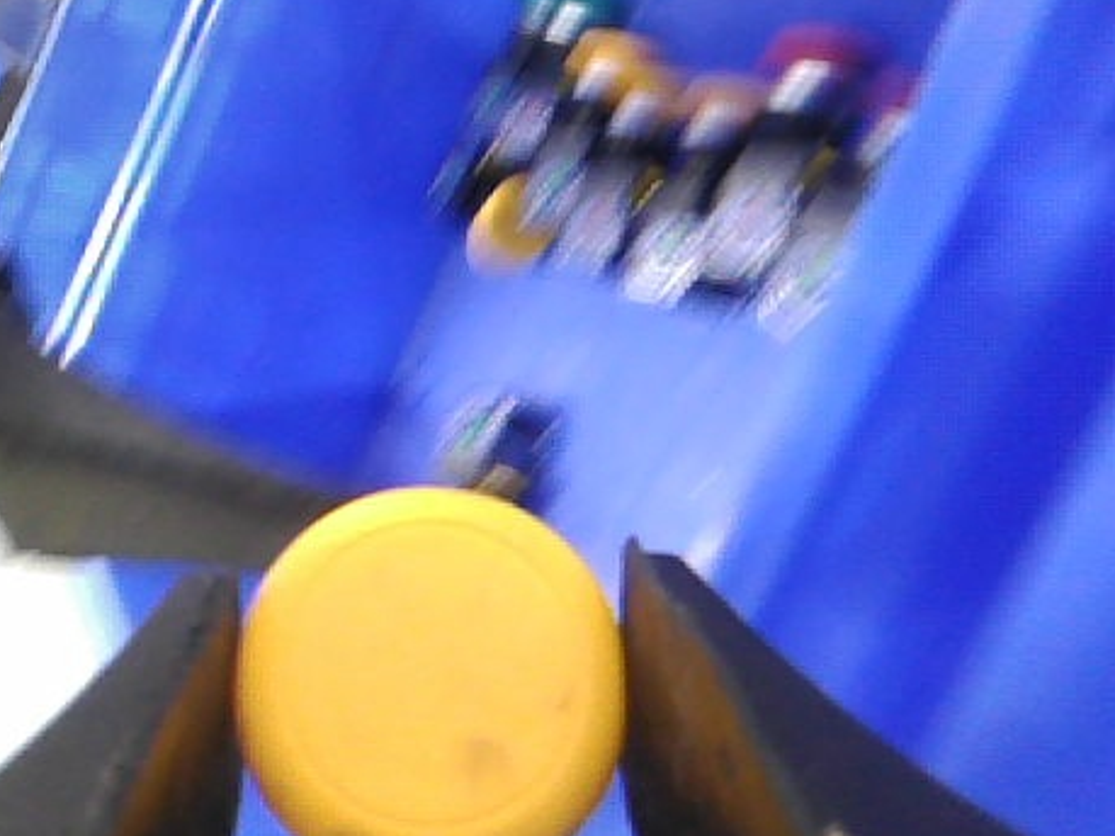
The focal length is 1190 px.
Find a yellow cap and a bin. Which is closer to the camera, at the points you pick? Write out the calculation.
Yellow cap: pixel (499, 244), depth ≈ 55.7 cm
Bin: pixel (975, 368), depth ≈ 19.3 cm
Depths: 19.3 < 55.7
Closer to the camera: bin
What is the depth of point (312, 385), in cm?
59.5
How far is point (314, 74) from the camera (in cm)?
55.9
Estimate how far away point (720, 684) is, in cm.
8.8
